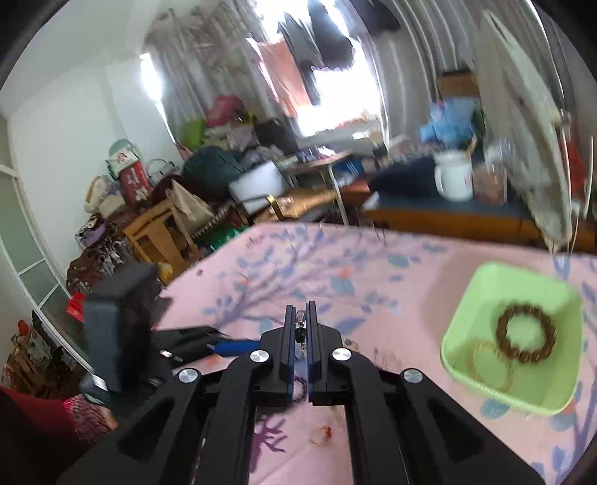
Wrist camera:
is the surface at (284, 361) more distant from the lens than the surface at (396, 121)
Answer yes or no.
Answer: No.
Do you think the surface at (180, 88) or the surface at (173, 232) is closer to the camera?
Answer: The surface at (173, 232).
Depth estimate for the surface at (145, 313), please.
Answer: 0.14 metres.
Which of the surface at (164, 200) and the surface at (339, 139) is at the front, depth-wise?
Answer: The surface at (164, 200).
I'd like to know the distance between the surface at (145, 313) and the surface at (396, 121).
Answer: 1.69 metres.
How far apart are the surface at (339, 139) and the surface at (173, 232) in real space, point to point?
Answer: 1.61 metres.
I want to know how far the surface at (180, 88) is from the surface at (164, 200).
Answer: 1.52 metres.
